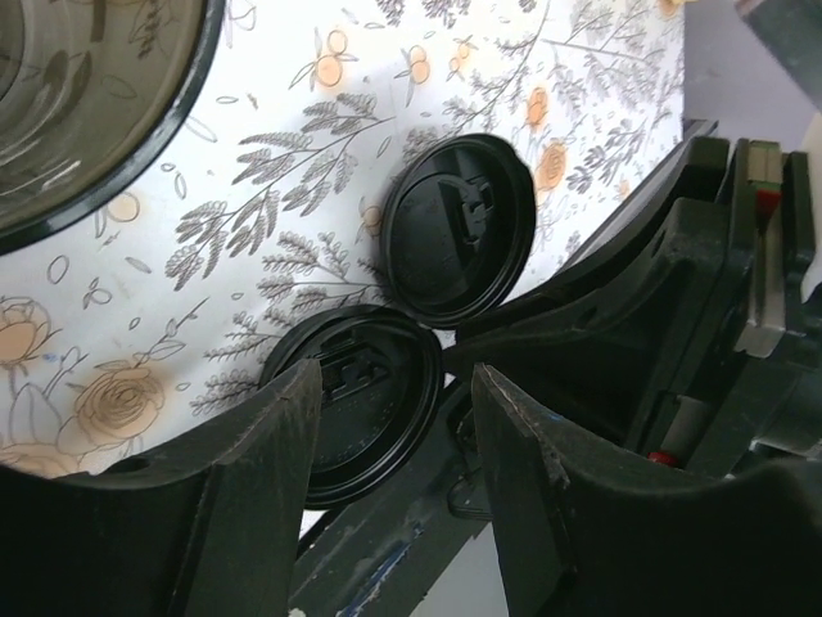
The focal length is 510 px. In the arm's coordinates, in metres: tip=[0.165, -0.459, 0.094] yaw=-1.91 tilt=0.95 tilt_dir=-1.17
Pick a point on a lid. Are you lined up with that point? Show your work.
Lid: at (460, 208)
Going straight down, the gripper lands at: (267, 321)
Offset right in the image ≈ 0.100 m
Offset up in the image ≈ 0.037 m
Image right, in the arm's axes = (cos(yaw), sin(yaw)) = (cos(-1.91), sin(-1.91)) = (-0.333, -0.943)
Image up, in the arm's axes = (-sin(yaw), cos(yaw)) = (0.943, -0.333)
Move = offset right × image right + offset up × image up = 0.100 × (-0.333, -0.943) + 0.037 × (0.943, -0.333) = (0.002, -0.107) m
New position = tip + move = (0.165, -0.459) + (0.002, -0.107) = (0.167, -0.566) m
Distance to move = √(0.002² + (-0.107)²) = 0.107 m
Lined up (within 0.02 m)? 0.107 ≥ 0.02, so no
